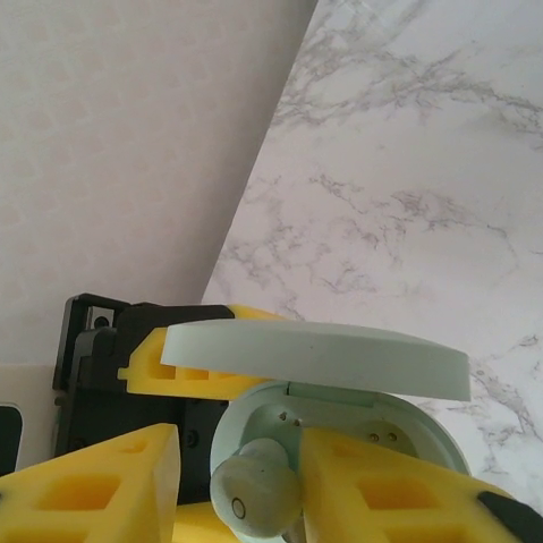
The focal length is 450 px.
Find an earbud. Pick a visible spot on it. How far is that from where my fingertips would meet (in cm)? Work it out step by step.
Where the fingertips would meet: at (240, 445), depth ≈ 9.3 cm
Earbud: at (254, 486), depth ≈ 8.3 cm
Ahead = object depth - fingertip depth = 8.3 - 9.3 = -1.0 cm
Right of the fingertips ≈ 0.3 cm
Down from the fingertips ≈ 0.4 cm
Distance = sqrt(ahead^2 + right^2 + down^2) = sqrt((-1.0)^2 + 0.3^2 + 0.4^2) = 1.1 cm
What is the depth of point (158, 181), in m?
0.699
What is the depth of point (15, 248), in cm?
61.2
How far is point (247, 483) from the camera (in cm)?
8.4
